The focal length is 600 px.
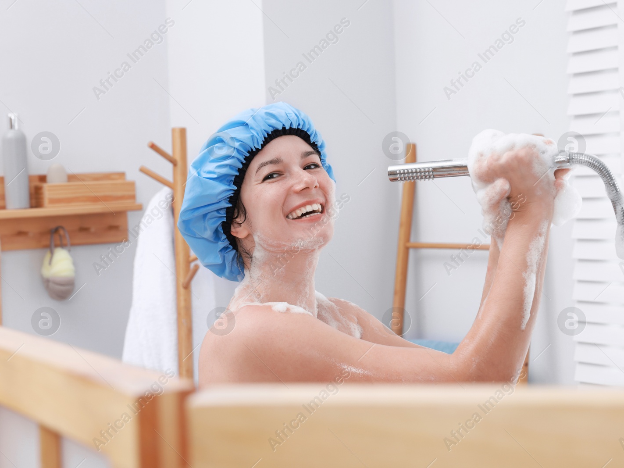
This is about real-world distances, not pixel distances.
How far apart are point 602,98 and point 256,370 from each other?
123 cm

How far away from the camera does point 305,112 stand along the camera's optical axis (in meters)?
1.80

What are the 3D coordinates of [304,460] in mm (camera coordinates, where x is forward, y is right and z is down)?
(302, -4, 114)

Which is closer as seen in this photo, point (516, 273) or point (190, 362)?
point (516, 273)

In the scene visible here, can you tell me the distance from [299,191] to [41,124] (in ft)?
3.99

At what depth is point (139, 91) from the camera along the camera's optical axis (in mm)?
2085

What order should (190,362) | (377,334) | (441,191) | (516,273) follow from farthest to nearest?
(441,191) > (190,362) > (377,334) > (516,273)

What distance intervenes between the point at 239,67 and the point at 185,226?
2.62ft

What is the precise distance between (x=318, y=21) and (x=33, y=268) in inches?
46.9

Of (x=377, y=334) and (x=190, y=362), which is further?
(x=190, y=362)

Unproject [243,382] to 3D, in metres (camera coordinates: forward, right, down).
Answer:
(0.93, -0.11, 0.23)

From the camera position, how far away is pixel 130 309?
6.95 feet

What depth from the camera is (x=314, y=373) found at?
0.92 meters

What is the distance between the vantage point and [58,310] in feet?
6.40

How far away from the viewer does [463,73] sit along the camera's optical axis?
1.89 m

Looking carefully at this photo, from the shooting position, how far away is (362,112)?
198 centimetres

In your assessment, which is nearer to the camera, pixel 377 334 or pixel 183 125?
pixel 377 334

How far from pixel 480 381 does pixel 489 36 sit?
1308 millimetres

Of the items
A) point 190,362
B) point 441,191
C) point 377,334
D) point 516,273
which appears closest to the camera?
point 516,273

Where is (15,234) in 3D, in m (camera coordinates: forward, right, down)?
(1.86, -0.93, 0.00)

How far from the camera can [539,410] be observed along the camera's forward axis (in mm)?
276

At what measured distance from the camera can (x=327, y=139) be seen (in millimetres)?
1874

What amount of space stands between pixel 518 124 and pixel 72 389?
65.2 inches
